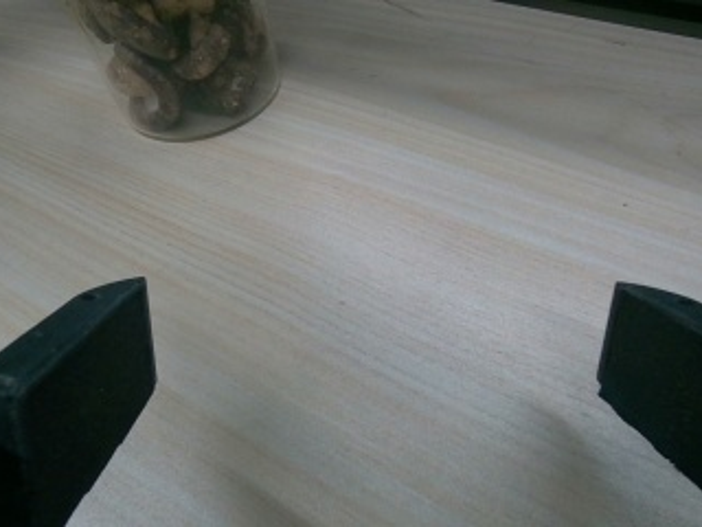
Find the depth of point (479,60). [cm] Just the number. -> 18.9
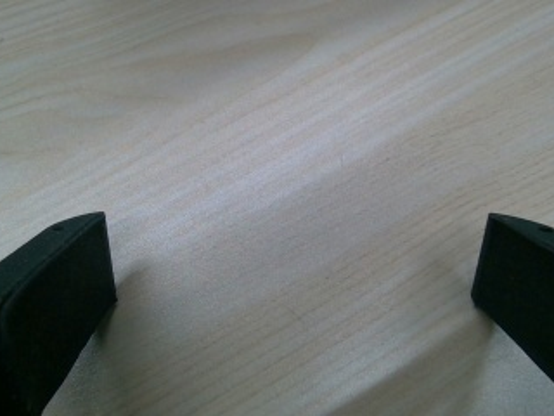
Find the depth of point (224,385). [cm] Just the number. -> 9.3
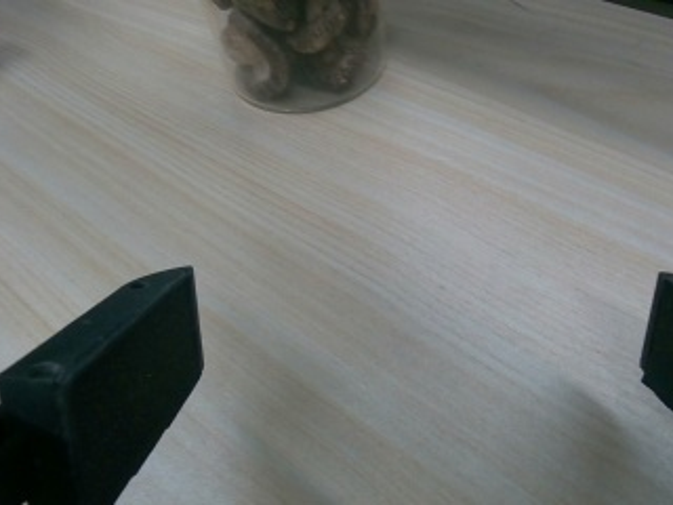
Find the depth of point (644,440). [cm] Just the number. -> 9.5
